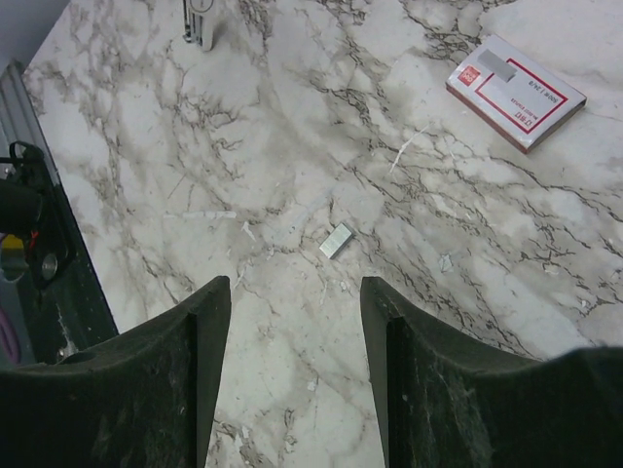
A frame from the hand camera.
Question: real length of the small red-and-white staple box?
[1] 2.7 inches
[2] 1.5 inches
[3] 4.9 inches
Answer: 1

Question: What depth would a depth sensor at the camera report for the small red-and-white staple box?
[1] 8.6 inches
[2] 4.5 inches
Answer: 1

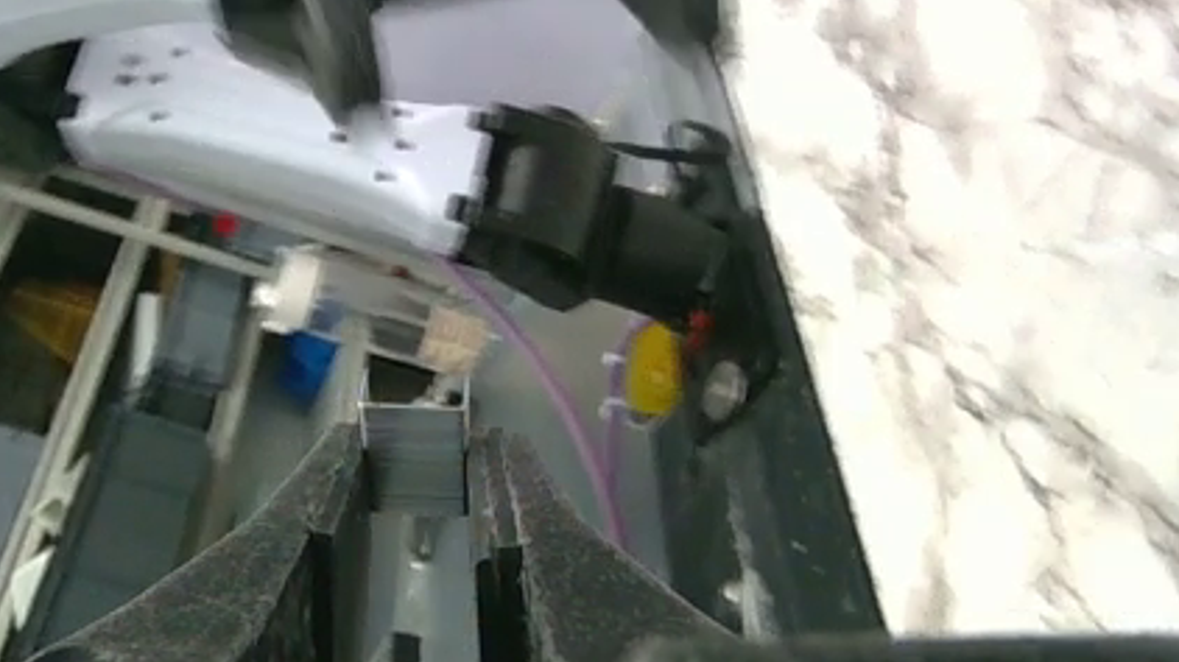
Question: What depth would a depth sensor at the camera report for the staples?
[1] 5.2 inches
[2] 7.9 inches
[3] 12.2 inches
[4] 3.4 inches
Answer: 1

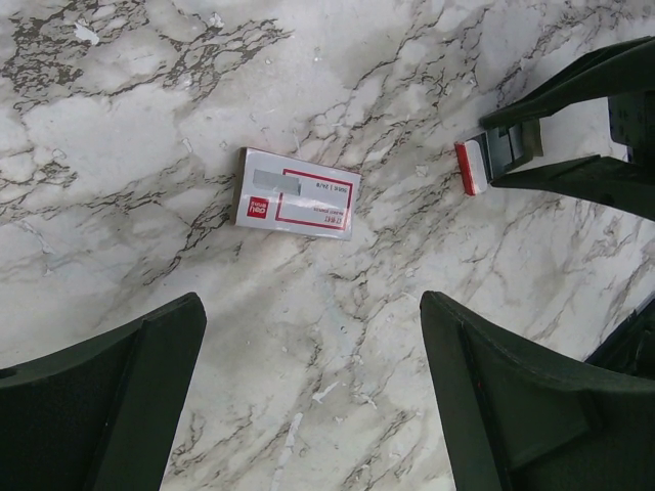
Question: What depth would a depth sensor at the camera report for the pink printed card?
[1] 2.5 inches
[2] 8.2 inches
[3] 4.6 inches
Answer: 2

